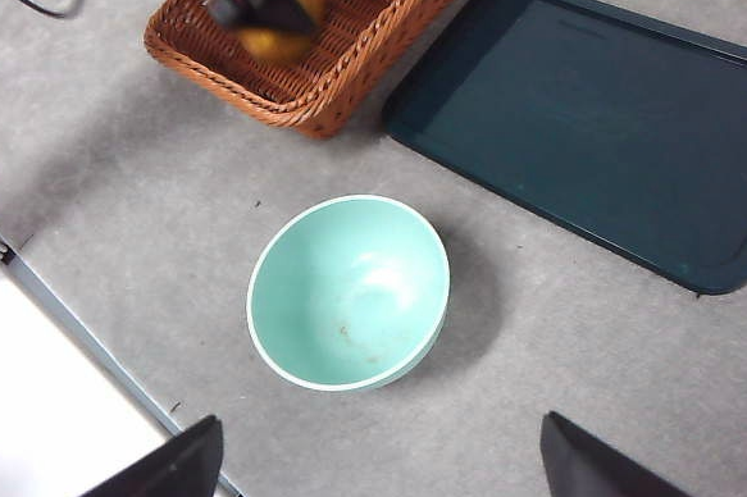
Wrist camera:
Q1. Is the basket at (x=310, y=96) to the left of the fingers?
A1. yes

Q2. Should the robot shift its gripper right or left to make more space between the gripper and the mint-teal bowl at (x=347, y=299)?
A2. right

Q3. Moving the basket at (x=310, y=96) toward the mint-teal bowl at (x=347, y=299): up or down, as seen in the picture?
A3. down

